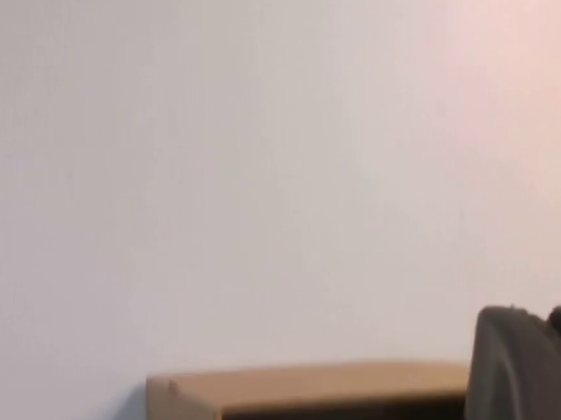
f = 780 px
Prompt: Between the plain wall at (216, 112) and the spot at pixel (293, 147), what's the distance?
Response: Around 71 millimeters.

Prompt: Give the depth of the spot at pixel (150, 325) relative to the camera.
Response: That's 602 millimeters.

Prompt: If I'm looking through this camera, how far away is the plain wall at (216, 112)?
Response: Maybe 628 millimeters.

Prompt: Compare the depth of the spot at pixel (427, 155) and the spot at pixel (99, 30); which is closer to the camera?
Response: The spot at pixel (99, 30), by the look of it.

